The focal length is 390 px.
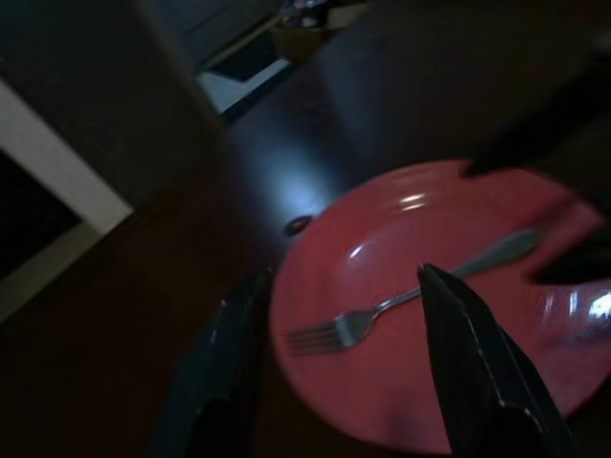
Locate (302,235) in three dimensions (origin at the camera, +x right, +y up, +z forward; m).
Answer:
(-0.006, -0.005, 0.297)

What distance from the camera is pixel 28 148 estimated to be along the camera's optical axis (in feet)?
3.654

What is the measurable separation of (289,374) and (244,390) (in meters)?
0.160

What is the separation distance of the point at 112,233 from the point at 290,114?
10.95 inches

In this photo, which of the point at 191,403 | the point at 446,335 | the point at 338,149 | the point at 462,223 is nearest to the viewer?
the point at 191,403

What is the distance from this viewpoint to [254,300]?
0.296 feet

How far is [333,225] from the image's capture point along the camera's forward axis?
302 millimetres

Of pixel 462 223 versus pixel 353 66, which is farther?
pixel 353 66

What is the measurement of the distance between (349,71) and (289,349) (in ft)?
1.384

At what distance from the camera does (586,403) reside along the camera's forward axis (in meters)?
0.180

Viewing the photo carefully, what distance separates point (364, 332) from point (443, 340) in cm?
15.6

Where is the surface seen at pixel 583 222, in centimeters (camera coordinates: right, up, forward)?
(15.5, 0.3, 22.0)

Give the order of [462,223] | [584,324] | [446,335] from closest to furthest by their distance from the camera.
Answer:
[446,335] < [584,324] < [462,223]

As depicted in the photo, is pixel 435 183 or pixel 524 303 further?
pixel 435 183

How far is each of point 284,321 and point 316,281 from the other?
3.9 cm

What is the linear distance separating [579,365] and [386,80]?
391mm

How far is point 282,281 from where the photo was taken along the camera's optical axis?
274mm

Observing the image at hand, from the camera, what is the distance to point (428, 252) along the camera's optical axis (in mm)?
264

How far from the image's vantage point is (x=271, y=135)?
50.4 centimetres

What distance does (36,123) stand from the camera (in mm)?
1095

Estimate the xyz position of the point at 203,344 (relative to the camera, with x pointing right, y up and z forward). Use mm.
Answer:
(-21, -23, 76)

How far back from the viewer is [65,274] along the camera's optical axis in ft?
1.535
